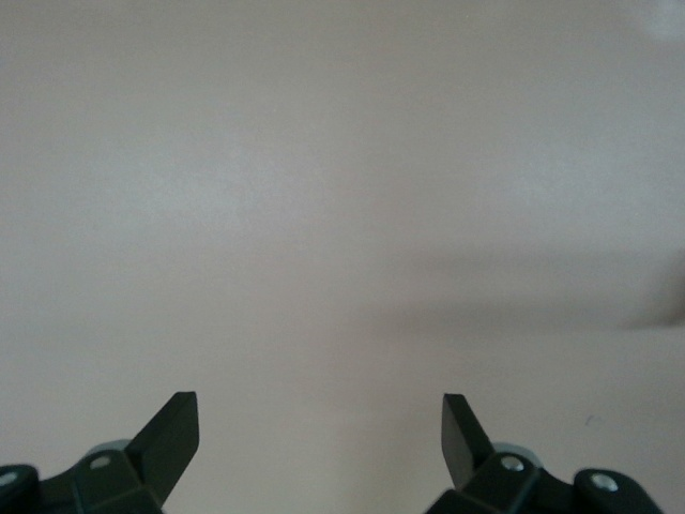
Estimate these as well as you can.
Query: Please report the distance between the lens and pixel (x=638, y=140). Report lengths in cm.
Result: 60.8 centimetres.
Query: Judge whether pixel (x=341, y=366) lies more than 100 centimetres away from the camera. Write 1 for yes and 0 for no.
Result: 0
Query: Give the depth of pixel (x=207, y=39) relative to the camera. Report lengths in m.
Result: 0.594 metres.
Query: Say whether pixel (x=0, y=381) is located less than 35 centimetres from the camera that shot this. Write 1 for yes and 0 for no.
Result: 0
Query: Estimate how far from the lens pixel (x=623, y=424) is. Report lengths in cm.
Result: 65.3 centimetres.
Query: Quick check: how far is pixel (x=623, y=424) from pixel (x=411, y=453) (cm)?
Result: 34.0 centimetres.
